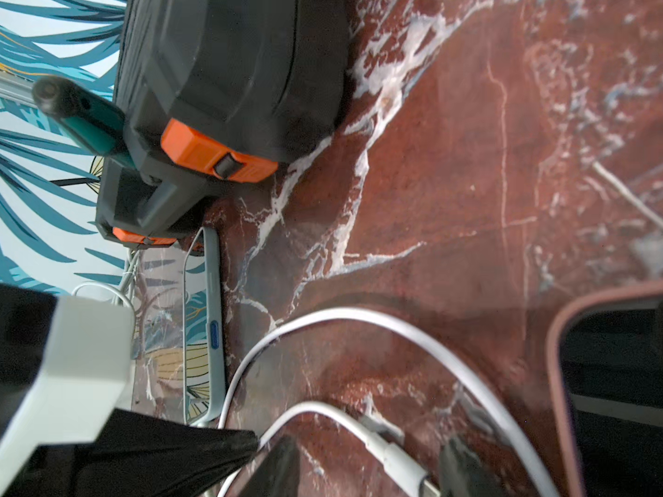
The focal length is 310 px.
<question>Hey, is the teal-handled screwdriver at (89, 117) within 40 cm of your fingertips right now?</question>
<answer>yes</answer>
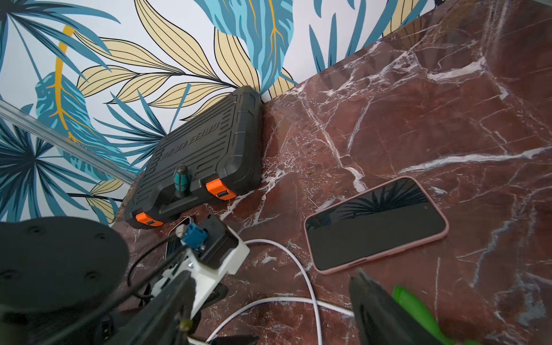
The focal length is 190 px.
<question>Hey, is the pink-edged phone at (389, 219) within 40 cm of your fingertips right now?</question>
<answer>yes</answer>
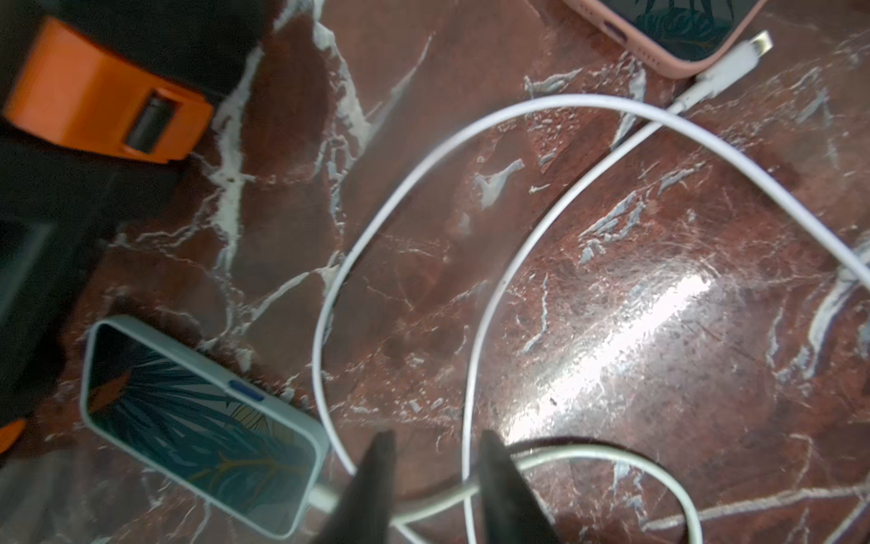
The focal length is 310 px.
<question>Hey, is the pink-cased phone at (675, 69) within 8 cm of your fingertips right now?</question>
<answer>no</answer>
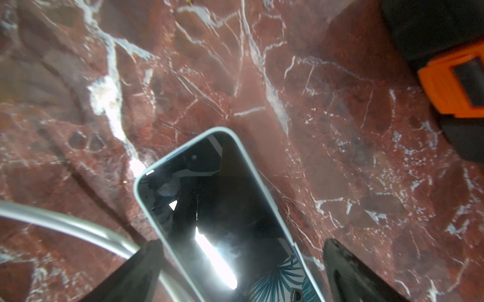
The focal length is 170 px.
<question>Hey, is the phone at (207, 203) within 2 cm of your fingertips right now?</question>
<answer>no</answer>
